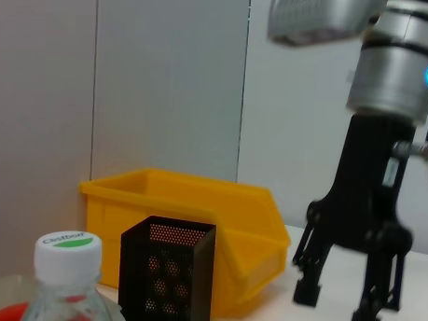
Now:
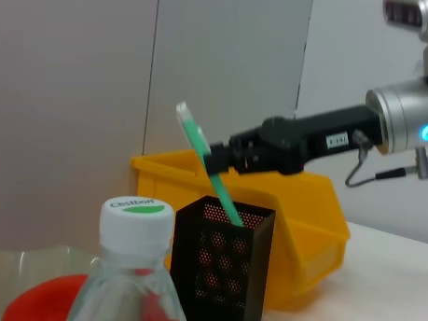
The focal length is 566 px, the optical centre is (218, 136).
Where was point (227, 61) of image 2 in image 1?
[169, 83]
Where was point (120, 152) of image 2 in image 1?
[67, 179]
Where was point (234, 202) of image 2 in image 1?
[177, 219]
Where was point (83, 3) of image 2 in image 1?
[21, 42]
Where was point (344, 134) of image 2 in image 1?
moved
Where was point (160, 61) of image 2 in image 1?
[102, 89]
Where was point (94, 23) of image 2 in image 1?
[33, 60]
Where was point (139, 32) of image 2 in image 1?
[78, 64]
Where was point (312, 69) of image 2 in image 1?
[253, 84]
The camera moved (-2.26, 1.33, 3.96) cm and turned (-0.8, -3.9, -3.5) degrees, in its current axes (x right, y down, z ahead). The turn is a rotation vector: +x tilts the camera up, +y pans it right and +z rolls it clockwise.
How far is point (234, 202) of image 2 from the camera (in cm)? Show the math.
Match in image 1: (177, 219)
Lens distortion: small
Without the rotation = (177, 219) rotated by (0.8, 3.9, 3.5) degrees = (211, 209)
Disparity in x = 211 − 234 = -23 px
Pixels from centre = 211 − 218 = -7 px
Depth = (focal length × move right − pixels from centre × move ahead) ÷ disparity = (566 × (-2.26) − (-7) × 3.96) ÷ (-23) = (-1279.16 − (-27.72)) ÷ (-23) = -1251.44 ÷ (-23) = 54.4 cm
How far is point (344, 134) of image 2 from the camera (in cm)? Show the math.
Match in image 1: it moved, so can't triangulate
Depth by eye ≈ 45.1 cm
